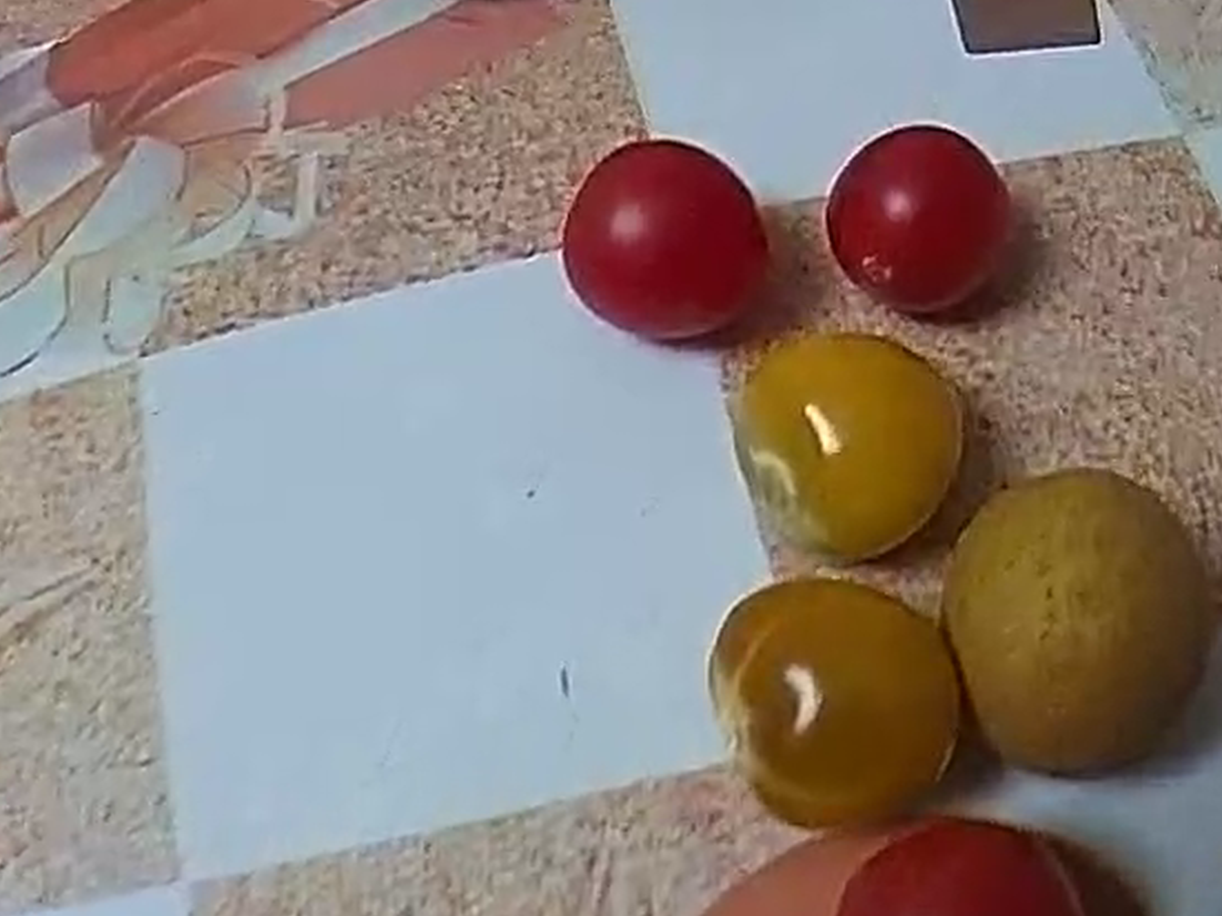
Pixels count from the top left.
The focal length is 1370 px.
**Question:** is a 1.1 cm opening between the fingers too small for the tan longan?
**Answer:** yep

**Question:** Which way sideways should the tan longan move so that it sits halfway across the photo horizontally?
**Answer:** left

